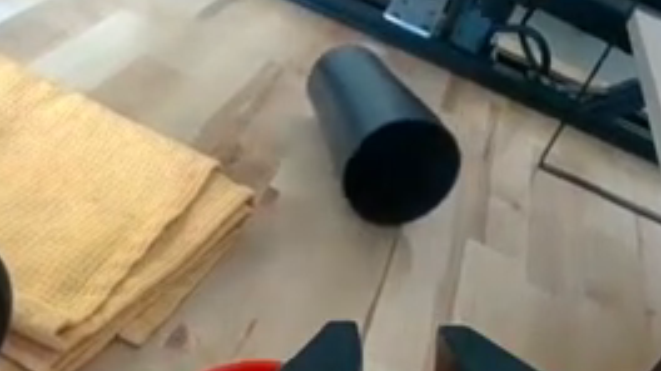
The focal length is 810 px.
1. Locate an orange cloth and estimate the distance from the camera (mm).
(8, 196), 389 millimeters
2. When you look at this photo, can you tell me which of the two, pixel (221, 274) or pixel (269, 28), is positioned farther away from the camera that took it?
pixel (269, 28)
